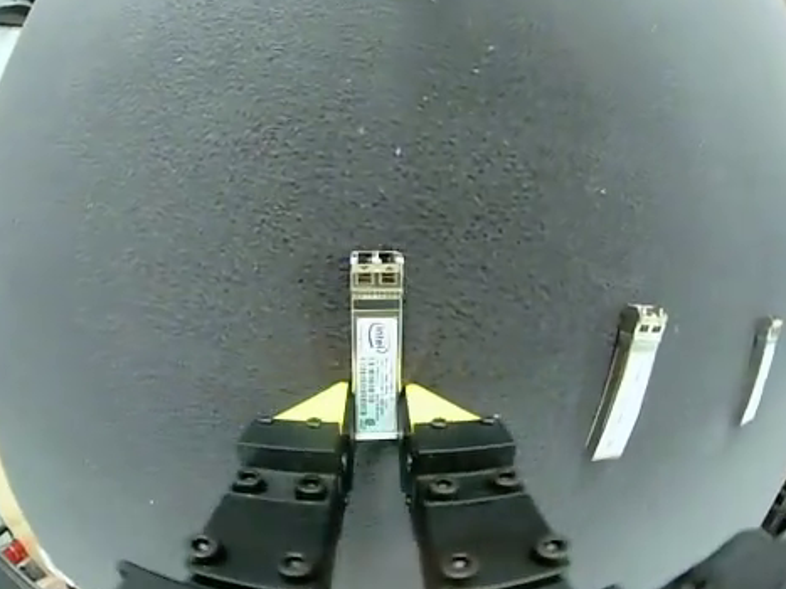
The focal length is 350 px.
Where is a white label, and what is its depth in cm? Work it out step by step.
Position in the image: (376, 332)
Edge pixels: (354, 377), (398, 377)
Size in pixels = 398 - 354 = 44 px
Physical size ≈ 1.3 cm
Depth = focal length * physical size / size in pixels = 350 * 1.3 / 44 = 10.3 cm
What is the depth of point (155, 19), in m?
0.104
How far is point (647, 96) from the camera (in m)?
0.095
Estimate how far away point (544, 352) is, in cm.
9.6
